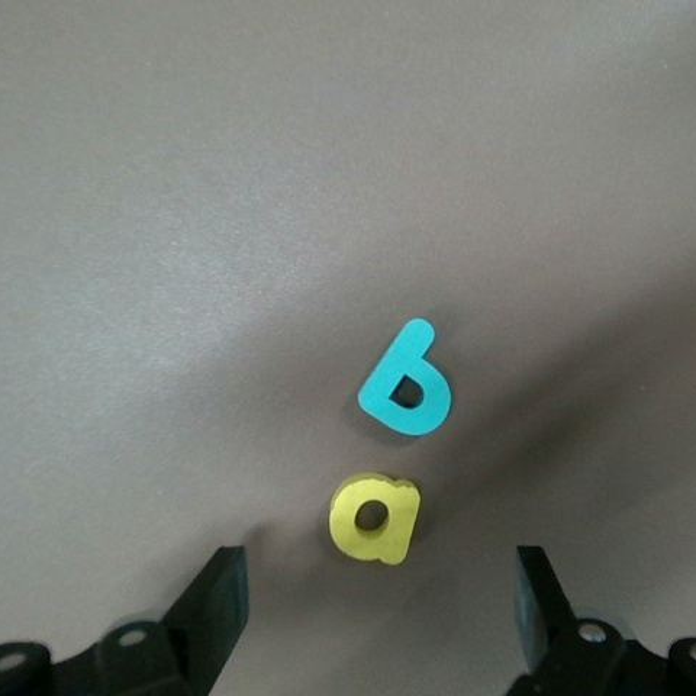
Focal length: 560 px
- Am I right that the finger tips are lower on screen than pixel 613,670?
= no
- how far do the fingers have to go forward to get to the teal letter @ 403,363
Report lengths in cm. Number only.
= 0.7
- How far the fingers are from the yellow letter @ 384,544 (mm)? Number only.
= 6
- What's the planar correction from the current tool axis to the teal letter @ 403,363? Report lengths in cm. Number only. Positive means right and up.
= 0.7, 5.9
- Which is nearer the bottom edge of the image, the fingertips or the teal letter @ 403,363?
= the fingertips
